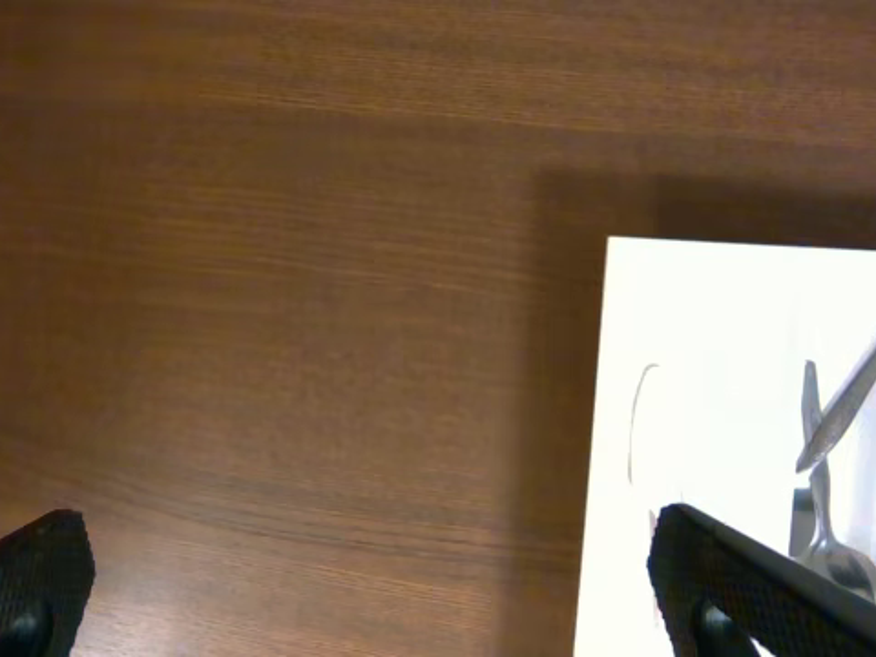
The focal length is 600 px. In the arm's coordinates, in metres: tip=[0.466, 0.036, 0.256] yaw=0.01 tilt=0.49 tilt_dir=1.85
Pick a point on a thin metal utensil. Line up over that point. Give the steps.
Thin metal utensil: at (845, 404)
Where the gripper would land: (436, 393)
Offset right in the picture ≈ 0.226 m
Offset up in the picture ≈ -0.001 m
Picture right, in the arm's axes = (cos(yaw), sin(yaw)) = (cos(0.01), sin(0.01)) = (1.000, 0.010)
Picture up, in the arm's axes = (-sin(yaw), cos(yaw)) = (-0.010, 1.000)
Move = offset right * picture right + offset up * picture up = 0.226 * (1.000, 0.010) + (-0.001) * (-0.010, 1.000) = (0.226, 0.001) m
Target = tip + move = (0.466, 0.036) + (0.226, 0.001) = (0.692, 0.037) m
Length of the move = sqrt(0.226^2 + 0.001^2) = 0.226 m
Lined up already (within 0.02 m)? 0.226 >= 0.02, so no
